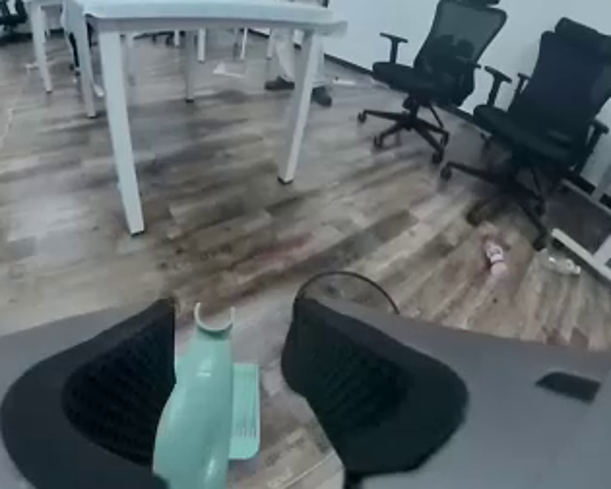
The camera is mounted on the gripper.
(1) Estimate the camera's range to the spot at (194, 92).
Solution: 1.91 metres
(2) Could you estimate how much farther the spot at (365, 26) is from the camera than the spot at (53, 148)?
Solution: 1.73 metres
(3) which is deeper the spot at (97, 140) or the spot at (14, 22)
Solution: the spot at (14, 22)
(4) What's the camera depth reading for the spot at (437, 229)?
Solution: 1.34 metres
(5) Looking at this photo, what's the depth of the spot at (41, 41)?
Solution: 1.24 metres
(6) The spot at (365, 26) and the spot at (14, 22): distance?
Solution: 5.30 metres
